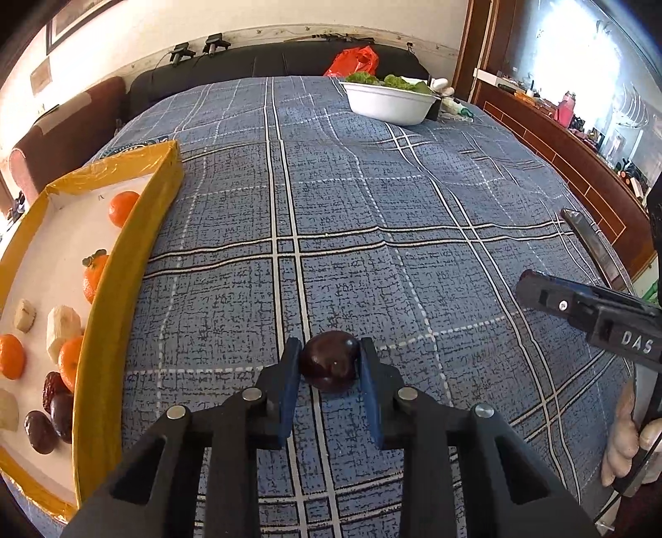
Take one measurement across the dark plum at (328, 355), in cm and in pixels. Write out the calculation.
Physical span ≈ 2.9 cm
Edges: (326, 392), (331, 330)
Apparent span = √((331 − 326)² + (392 − 330)²) = 62 px
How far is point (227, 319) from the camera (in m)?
0.136
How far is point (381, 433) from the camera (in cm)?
6.4
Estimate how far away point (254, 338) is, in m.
0.131
